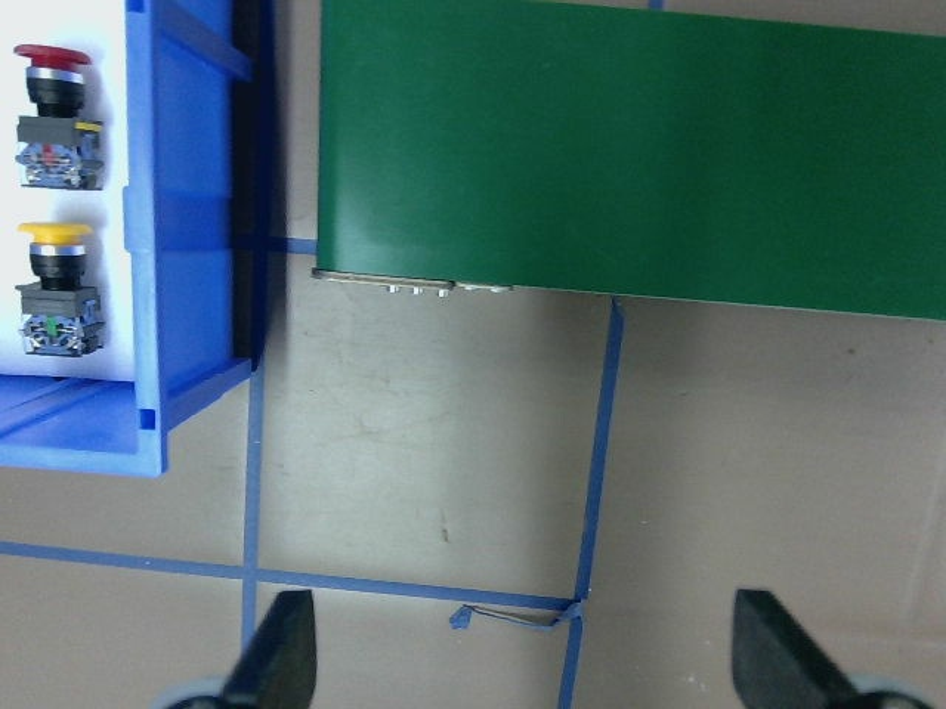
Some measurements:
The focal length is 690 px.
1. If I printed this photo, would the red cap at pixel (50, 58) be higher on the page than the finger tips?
Yes.
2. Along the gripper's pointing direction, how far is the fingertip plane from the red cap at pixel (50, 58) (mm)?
Something like 238 millimeters.
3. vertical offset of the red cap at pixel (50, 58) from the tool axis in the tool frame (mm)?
The up/down move of the end effector in its own frame that lines it up with the red cap at pixel (50, 58) is 197 millimeters up.
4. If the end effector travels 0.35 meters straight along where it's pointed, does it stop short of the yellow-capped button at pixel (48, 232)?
No
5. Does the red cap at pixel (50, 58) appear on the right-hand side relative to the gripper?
No
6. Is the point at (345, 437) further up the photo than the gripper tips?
Yes.
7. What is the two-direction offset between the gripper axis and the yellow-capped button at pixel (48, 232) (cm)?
It's 26.3 centimeters to the left and 10.2 centimeters up in the gripper's frame.
